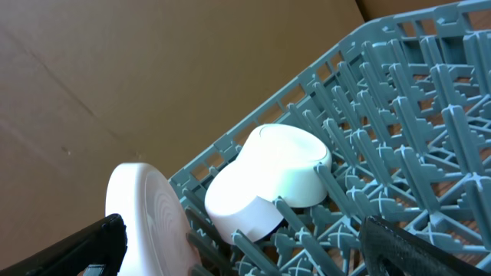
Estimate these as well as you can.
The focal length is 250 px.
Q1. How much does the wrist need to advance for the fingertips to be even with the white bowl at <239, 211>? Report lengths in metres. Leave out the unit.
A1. 0.141

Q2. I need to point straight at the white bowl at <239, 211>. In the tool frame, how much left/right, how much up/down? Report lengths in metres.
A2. 0.005 left, then 0.115 down

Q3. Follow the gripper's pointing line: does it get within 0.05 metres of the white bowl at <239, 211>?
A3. no

